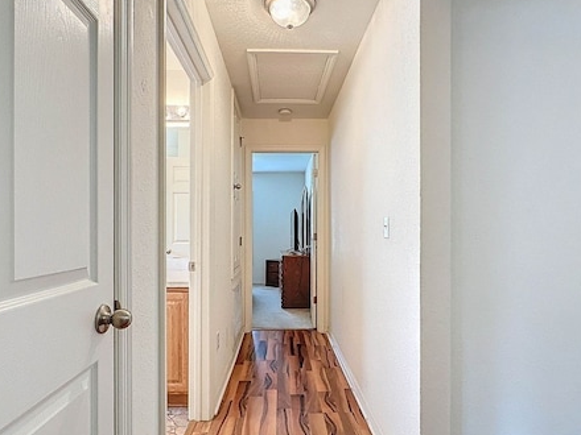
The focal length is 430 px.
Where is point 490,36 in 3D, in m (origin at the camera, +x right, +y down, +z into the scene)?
(0.82, -0.75, 1.84)

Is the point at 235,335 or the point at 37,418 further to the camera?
the point at 235,335

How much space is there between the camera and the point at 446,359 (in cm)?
160

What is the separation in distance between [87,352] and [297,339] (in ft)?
11.8

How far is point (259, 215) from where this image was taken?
913 cm

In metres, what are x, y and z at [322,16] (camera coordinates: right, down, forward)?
(0.18, -1.13, 2.50)

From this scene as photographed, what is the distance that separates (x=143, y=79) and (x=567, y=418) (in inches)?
82.1

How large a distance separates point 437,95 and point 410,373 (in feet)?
3.53

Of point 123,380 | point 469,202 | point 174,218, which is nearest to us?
point 123,380

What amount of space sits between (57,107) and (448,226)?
132 cm

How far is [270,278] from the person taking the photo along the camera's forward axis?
28.9ft

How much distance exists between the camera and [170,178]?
3.10 meters

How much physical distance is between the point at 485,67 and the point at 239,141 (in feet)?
8.76

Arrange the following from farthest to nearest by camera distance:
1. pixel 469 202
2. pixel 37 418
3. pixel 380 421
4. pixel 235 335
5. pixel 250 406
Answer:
1. pixel 235 335
2. pixel 250 406
3. pixel 380 421
4. pixel 469 202
5. pixel 37 418

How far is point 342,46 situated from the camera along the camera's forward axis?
2904mm

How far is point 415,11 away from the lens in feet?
5.59

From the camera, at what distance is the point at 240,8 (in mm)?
2397

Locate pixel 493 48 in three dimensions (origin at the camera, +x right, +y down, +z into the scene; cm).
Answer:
(83, -70, 184)

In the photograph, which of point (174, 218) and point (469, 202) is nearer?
point (469, 202)

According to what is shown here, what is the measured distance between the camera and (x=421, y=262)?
1615 mm

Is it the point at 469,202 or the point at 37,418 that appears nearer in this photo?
the point at 37,418

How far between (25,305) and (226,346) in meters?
2.52

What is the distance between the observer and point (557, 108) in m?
1.85
